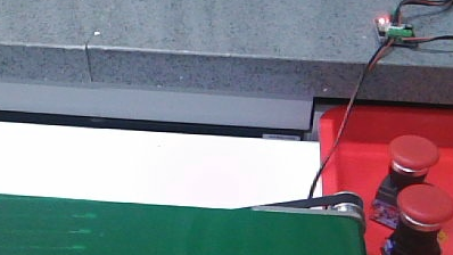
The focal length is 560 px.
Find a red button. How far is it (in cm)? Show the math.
Position in the image: (413, 153)
Opposite edges: (390, 153), (438, 153)
Size in pixels = 438 - 390 = 48 px
Actual size ≈ 3.5 cm
Depth = focal length · actual size / size in pixels = 560 · 3.5 / 48 = 40.8 cm
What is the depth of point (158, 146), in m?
0.576
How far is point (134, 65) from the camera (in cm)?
53.8
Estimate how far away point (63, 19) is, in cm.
57.6
